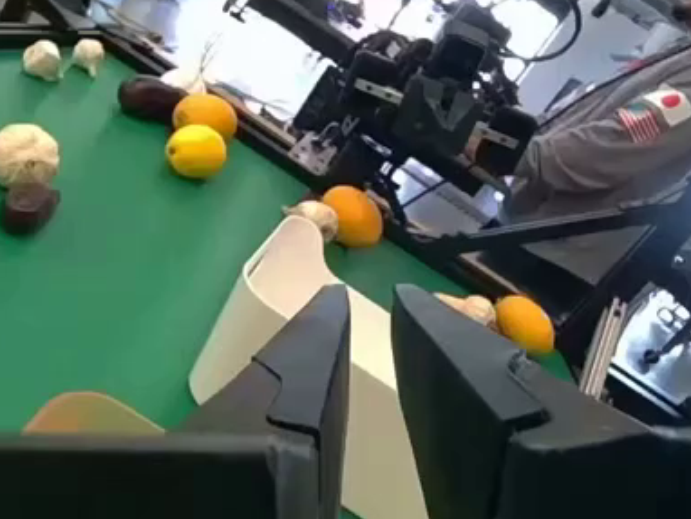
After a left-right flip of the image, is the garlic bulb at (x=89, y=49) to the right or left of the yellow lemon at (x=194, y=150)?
right
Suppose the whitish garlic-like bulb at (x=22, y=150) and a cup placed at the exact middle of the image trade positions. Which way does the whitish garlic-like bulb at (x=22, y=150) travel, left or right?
right
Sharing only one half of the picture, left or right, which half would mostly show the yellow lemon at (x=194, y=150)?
left
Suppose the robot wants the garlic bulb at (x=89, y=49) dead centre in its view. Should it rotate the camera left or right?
left
